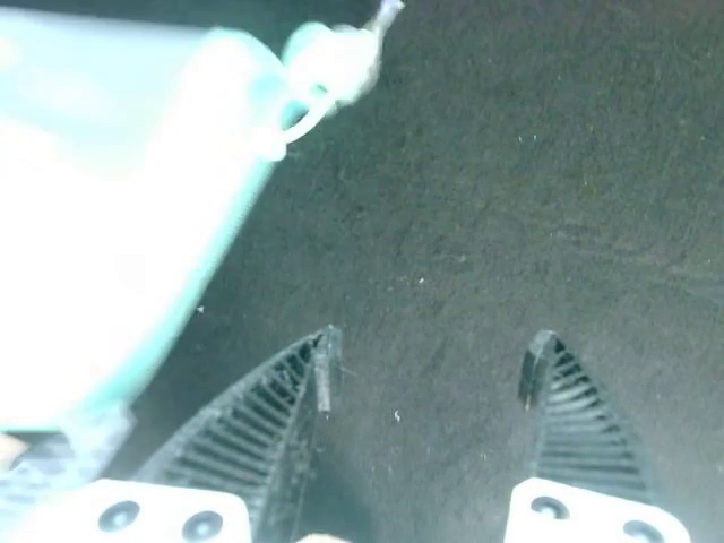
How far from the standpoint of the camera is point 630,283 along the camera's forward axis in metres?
0.276

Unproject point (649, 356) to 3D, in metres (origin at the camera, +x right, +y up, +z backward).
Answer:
(0.151, -0.047, -0.281)

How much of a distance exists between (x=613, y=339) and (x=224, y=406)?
238 millimetres

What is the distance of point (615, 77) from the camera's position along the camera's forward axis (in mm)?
263

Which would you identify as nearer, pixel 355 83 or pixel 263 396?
pixel 263 396

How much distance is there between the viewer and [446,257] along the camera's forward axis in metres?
0.272

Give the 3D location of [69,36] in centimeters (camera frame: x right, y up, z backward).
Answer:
(-15.2, 11.7, -25.4)

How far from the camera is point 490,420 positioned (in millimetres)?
283

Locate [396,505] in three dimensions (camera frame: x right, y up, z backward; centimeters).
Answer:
(1.2, -13.2, -28.9)

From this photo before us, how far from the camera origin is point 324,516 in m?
0.289

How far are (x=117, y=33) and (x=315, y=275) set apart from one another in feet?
0.511

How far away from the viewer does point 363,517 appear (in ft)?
0.950

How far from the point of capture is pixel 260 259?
27.1 centimetres

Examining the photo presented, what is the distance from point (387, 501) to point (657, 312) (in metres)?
0.182

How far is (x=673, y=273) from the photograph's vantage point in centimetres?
27.6

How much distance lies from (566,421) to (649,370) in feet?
0.721

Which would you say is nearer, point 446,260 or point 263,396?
point 263,396

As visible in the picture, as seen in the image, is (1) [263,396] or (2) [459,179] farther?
(2) [459,179]

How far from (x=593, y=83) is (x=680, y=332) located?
0.142 m

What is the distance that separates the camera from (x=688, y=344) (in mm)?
281

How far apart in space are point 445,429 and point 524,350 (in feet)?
0.203
